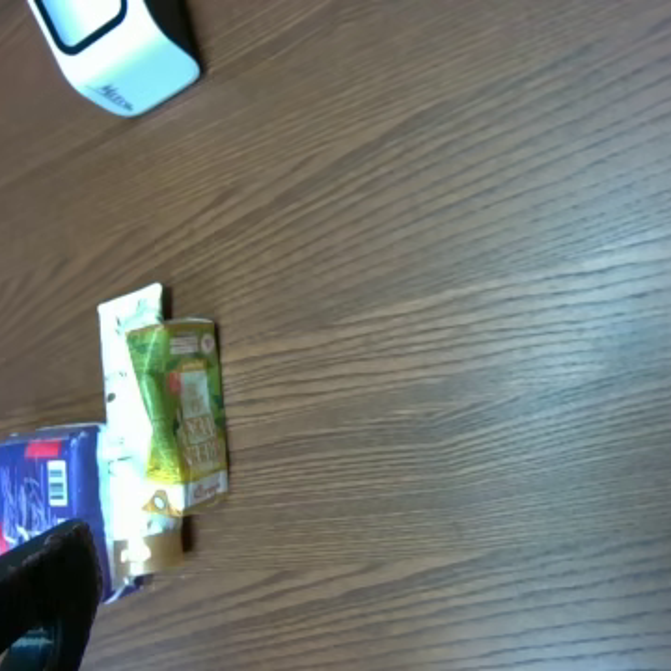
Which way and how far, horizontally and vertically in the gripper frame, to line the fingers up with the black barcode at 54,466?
25.1cm left / 20.7cm down

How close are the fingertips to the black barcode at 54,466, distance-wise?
43.9cm

